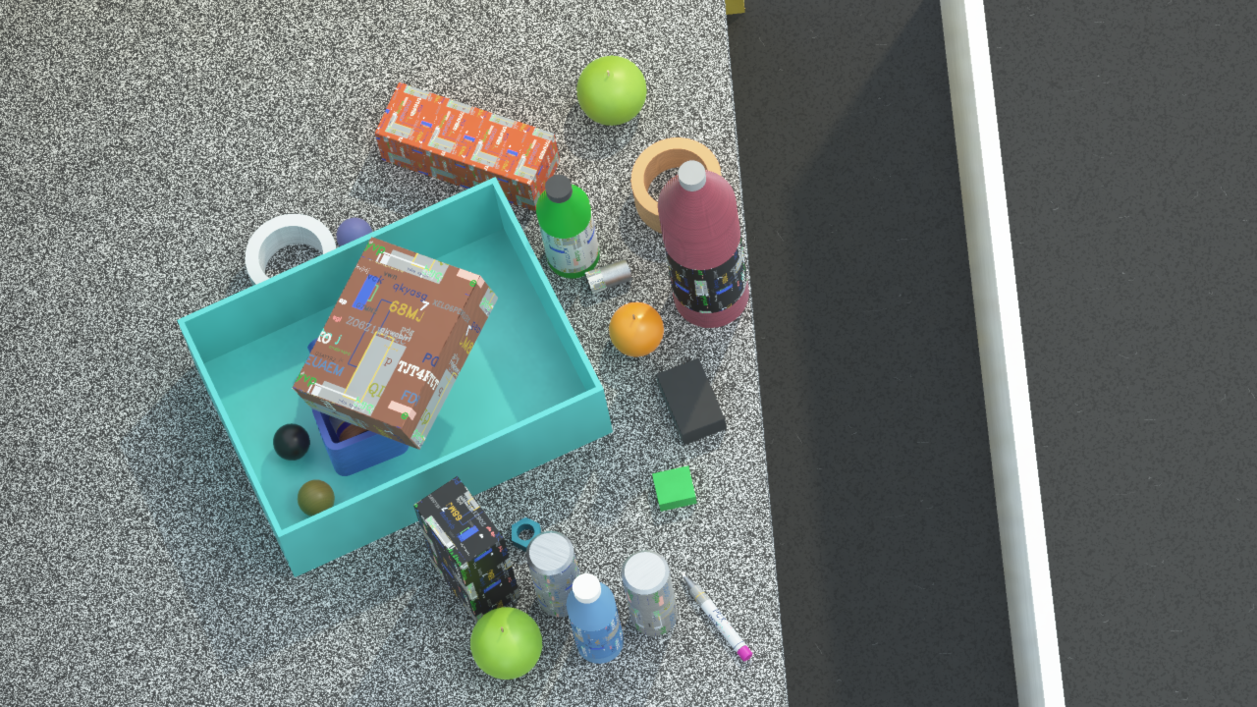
> how far is the ball at (315, 497) from the box at (690, 401) in real life
A. 0.9 feet
B. 1.4 feet
C. 0.5 feet
B
> What's the depth of the marker at (718, 620) in this frame?
A. 6.9 feet
B. 17.6 feet
C. 11.0 feet
D. 28.0 feet
B
> quick q: the box at (690, 401) farther from cam than the surface at (1106, 257)?
A. No
B. Yes
A
> I'm trying to tell which is farther from the camera, the surface at (1115, 152) or the ball at (315, 497).
A. the surface at (1115, 152)
B. the ball at (315, 497)
A
> Tell me how far into the scene the surface at (532, 500) sits, measured from the camera.
A. 17.9 feet
B. 34.9 feet
C. 68.1 feet
A
